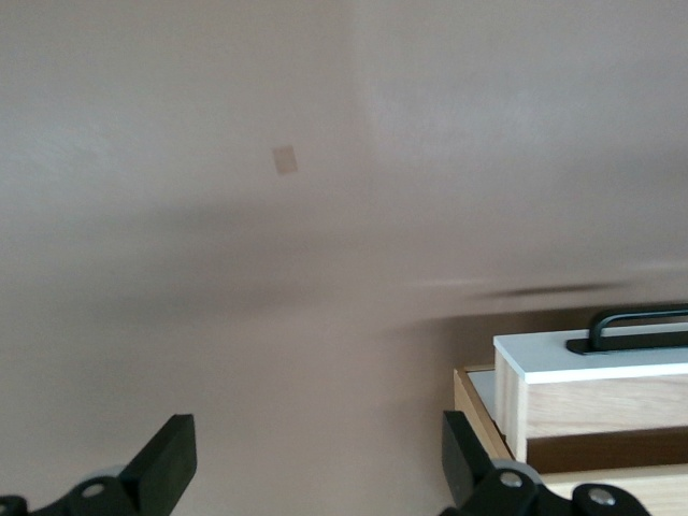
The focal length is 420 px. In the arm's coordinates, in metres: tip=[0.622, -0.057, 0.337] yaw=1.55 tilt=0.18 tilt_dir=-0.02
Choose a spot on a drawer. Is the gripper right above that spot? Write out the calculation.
Drawer: pixel (586, 370)
Going straight down, the gripper lands at: (338, 238)
Gap right in the picture ≈ 0.202 m
Gap up in the picture ≈ -0.072 m
Picture right, in the arm's axes = (cos(yaw), sin(yaw)) = (cos(1.55), sin(1.55)) = (0.021, 1.000)
Picture up, in the arm's axes = (-sin(yaw), cos(yaw)) = (-1.000, 0.021)
Move = gap right * picture right + gap up * picture up = 0.202 * (0.021, 1.000) + (-0.072) * (-1.000, 0.021) = (0.076, 0.200) m
Target = tip + move = (0.622, -0.057) + (0.076, 0.200) = (0.698, 0.143) m
Distance to move = sqrt(0.076^2 + 0.200^2) = 0.214 m
Lined up (within 0.02 m)? 0.214 >= 0.02, so no
